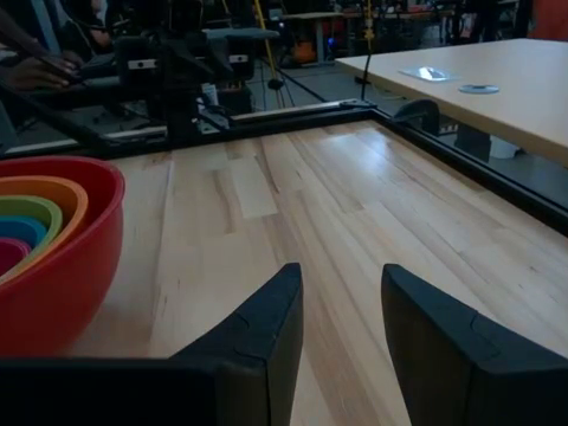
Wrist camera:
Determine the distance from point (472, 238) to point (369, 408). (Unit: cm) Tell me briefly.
Straight-line distance, point (472, 238) to point (369, 408): 21.9 cm.
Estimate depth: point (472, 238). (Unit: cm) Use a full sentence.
The depth of point (472, 238) is 37.4 cm.
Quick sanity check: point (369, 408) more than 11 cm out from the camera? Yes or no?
Yes.
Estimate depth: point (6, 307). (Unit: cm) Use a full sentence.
Looking through the camera, point (6, 307) is about 19.2 cm away.
